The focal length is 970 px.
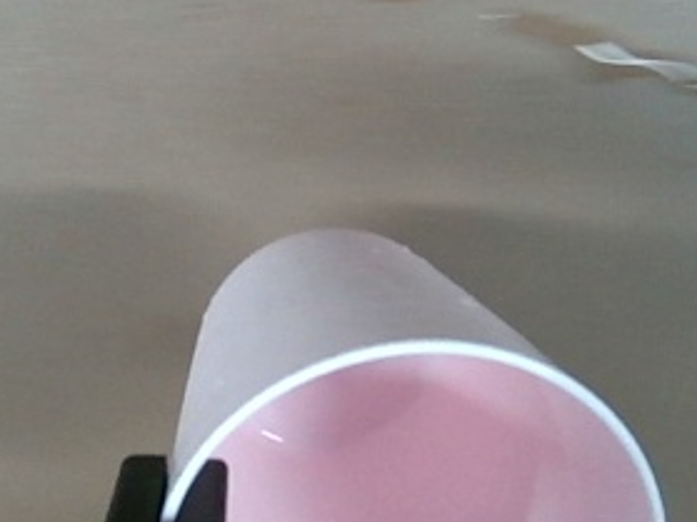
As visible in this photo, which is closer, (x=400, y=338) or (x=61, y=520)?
(x=400, y=338)

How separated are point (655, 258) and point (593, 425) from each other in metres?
0.139

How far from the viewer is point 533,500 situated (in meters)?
0.210

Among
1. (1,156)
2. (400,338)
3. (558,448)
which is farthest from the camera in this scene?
(1,156)

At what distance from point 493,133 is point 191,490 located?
17.6 cm

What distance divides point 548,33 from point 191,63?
105 mm

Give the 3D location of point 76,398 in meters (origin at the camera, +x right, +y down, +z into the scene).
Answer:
(-0.085, 0.043, 0.299)

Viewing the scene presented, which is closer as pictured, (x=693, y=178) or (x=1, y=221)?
(x=1, y=221)

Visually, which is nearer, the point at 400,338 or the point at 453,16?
the point at 400,338

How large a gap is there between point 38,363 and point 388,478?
0.117 meters

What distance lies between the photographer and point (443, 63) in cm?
28.6

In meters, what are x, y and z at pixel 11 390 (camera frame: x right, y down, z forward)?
(-0.105, 0.041, 0.295)

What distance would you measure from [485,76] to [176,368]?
0.424 ft

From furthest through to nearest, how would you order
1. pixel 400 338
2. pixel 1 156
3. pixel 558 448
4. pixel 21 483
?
1. pixel 21 483
2. pixel 1 156
3. pixel 558 448
4. pixel 400 338

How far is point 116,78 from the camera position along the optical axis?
10.84 inches

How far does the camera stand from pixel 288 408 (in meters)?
0.272

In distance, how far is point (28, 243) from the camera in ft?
0.933

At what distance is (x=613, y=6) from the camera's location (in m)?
0.288

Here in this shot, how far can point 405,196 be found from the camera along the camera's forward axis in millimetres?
295

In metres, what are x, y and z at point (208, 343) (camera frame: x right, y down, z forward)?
(-0.030, 0.017, 0.204)

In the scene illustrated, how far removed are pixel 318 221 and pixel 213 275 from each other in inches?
1.42

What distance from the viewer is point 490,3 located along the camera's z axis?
284mm

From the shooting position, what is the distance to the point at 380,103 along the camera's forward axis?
28.7 centimetres
